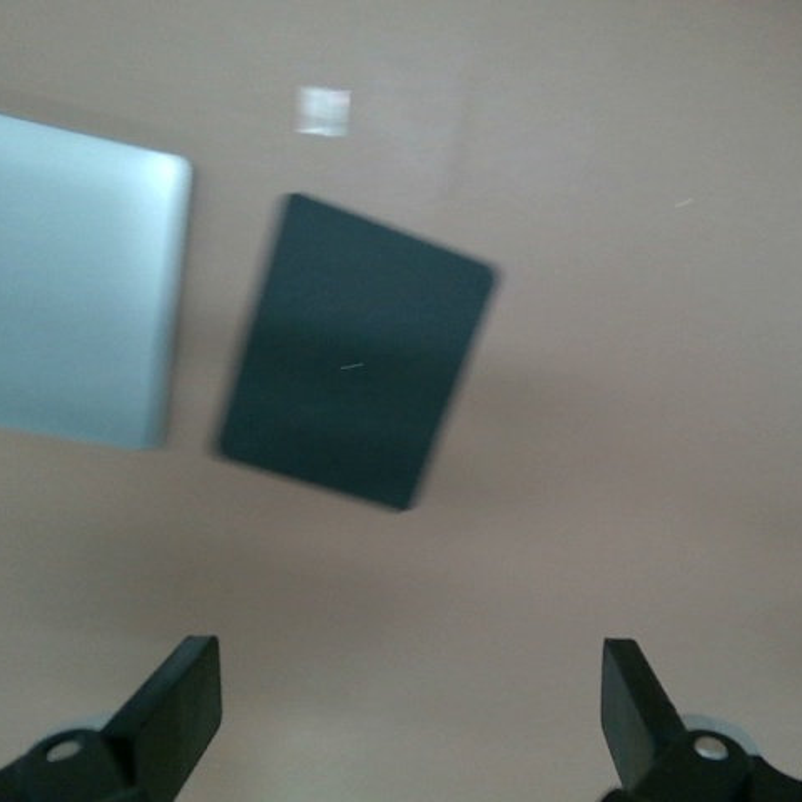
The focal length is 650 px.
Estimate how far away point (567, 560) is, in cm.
55.1
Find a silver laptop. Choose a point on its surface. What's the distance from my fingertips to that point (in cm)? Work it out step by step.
Where the fingertips would meet: at (412, 653), depth ≈ 16.4 cm
Silver laptop: at (49, 229), depth ≈ 43.2 cm
Ahead = object depth − fingertip depth = 43.2 − 16.4 = 26.8 cm
Right of the fingertips ≈ -26.1 cm
Down from the fingertips ≈ -18.2 cm
Straight-line distance = √(ahead² + right² + down²) = √(26.8² + (-26.1)² + (-18.2)²) = 41.6 cm
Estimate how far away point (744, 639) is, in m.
0.592
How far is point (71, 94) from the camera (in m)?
0.421
